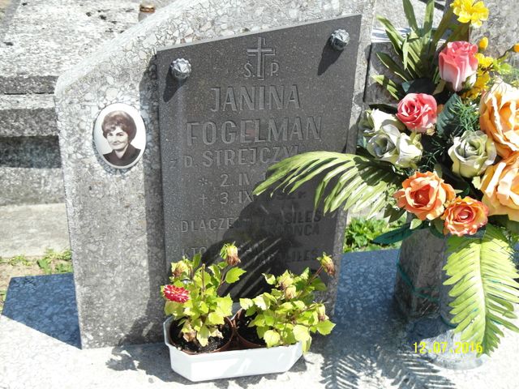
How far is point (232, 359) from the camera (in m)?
1.490
